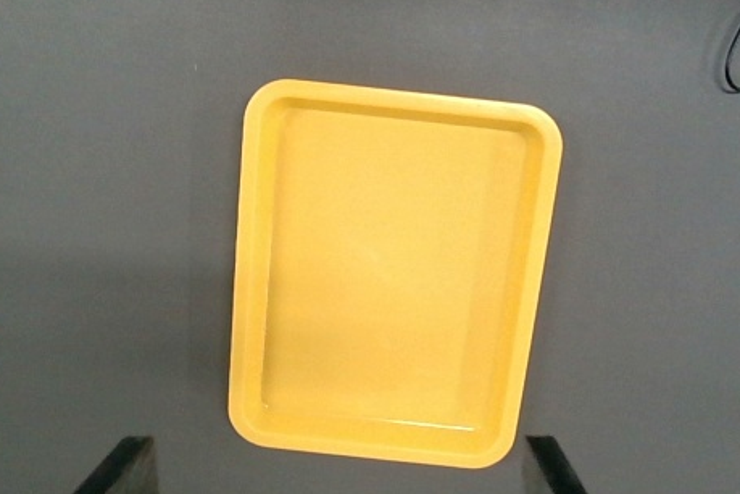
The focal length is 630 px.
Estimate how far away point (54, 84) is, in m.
0.545
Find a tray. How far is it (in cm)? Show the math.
Pixel: (394, 210)
Edge pixels: (368, 456), (407, 93)
Span in the image = sqrt((407 - 368)**2 + (456 - 93)**2) = 365 px
Actual span ~ 32.9 cm
Distance = focal length * actual span / span in the image = 630 * 32.9 / 365 = 56.8 cm
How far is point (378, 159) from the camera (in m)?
0.546
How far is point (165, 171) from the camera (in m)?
0.557
